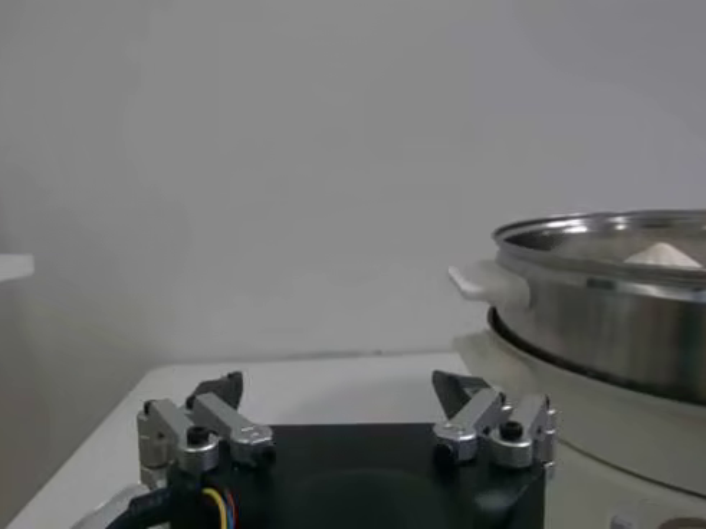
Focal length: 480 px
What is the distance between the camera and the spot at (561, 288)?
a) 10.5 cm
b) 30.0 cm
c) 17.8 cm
b

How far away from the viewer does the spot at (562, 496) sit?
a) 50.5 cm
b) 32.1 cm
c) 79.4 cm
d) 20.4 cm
b

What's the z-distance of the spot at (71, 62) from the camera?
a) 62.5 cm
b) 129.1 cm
a

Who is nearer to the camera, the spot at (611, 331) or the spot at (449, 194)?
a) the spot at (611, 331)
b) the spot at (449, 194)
a

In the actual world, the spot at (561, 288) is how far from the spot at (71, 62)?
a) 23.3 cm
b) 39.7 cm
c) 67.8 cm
c

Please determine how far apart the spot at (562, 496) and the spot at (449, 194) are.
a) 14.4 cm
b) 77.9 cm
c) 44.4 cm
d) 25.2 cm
c

